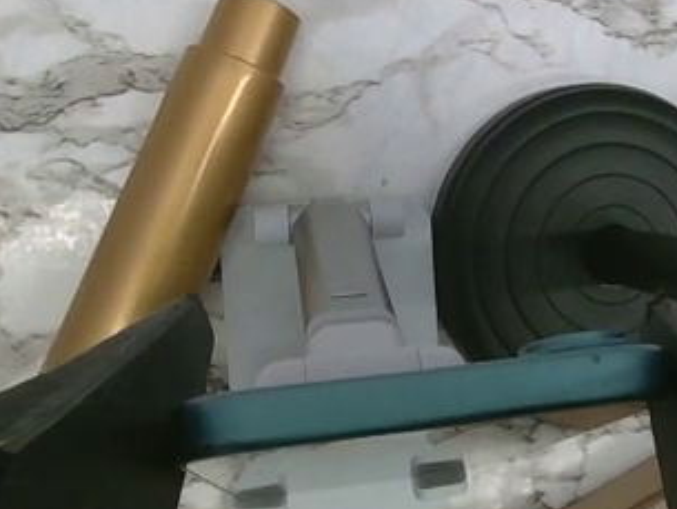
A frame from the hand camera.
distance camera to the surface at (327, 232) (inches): 9.5
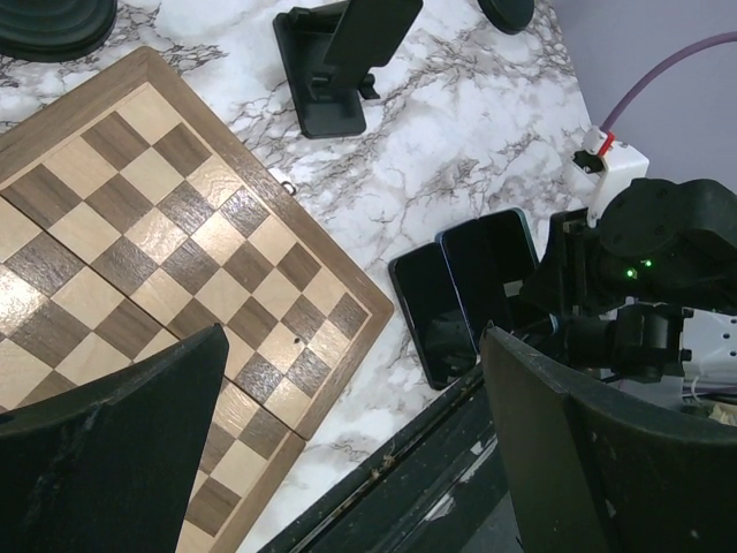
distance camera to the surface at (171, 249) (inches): 12.4
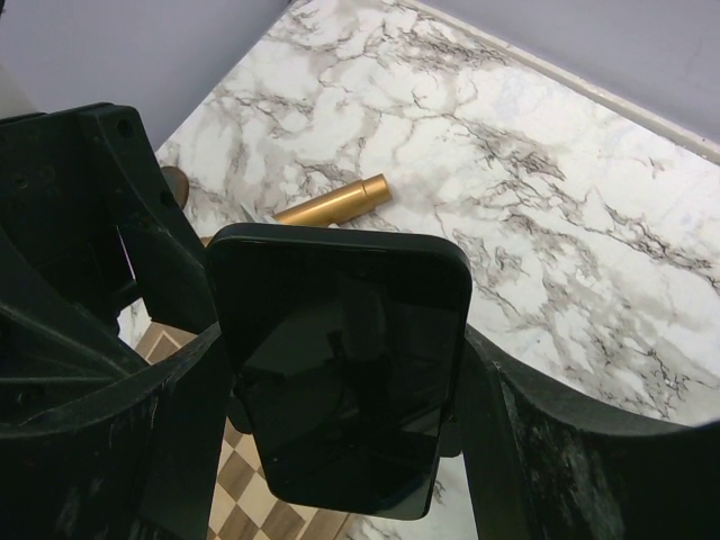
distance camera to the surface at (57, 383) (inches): 5.8
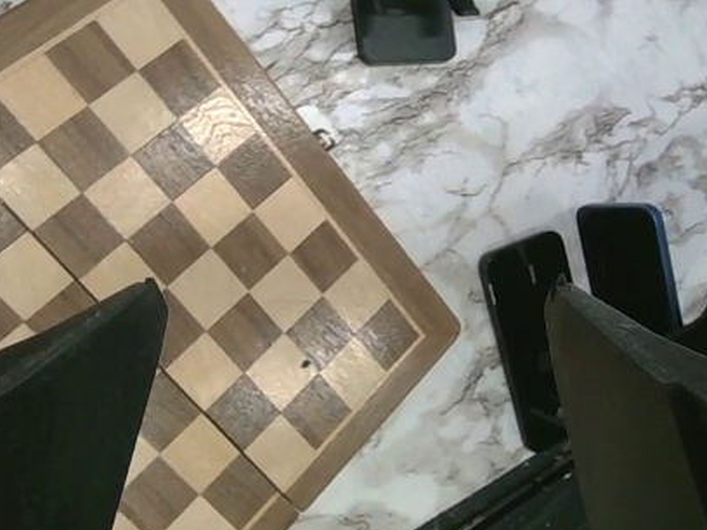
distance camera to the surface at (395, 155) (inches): 16.9
